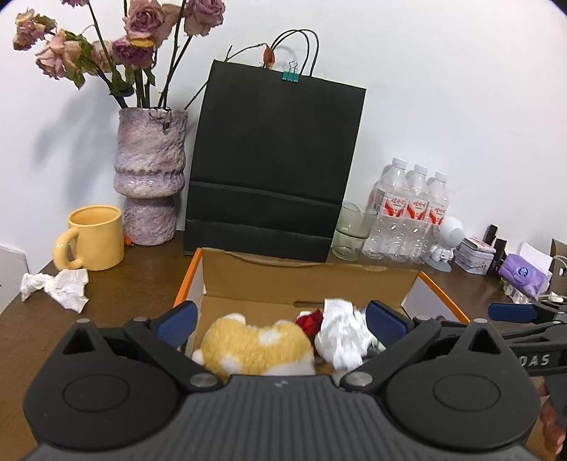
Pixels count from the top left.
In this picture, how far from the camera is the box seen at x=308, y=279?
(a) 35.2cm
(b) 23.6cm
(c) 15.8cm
(a) 35.2cm
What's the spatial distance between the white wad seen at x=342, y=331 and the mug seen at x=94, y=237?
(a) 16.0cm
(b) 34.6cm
(b) 34.6cm
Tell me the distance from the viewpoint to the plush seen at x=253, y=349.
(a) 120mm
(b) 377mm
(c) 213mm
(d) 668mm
(c) 213mm
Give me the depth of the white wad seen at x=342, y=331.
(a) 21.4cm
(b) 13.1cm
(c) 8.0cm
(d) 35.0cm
(a) 21.4cm
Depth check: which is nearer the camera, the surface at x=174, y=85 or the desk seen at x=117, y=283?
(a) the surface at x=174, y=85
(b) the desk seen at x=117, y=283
(b) the desk seen at x=117, y=283
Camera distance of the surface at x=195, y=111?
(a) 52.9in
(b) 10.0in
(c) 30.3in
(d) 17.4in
(d) 17.4in
